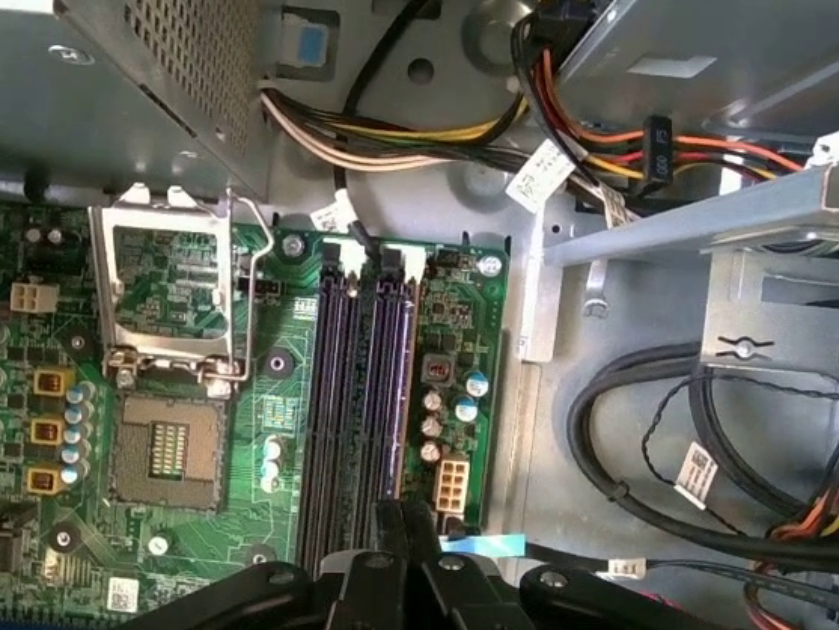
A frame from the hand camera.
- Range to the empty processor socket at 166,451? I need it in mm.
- Approximately 221mm.
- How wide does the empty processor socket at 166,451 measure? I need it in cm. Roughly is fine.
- About 4cm, judging by the image.
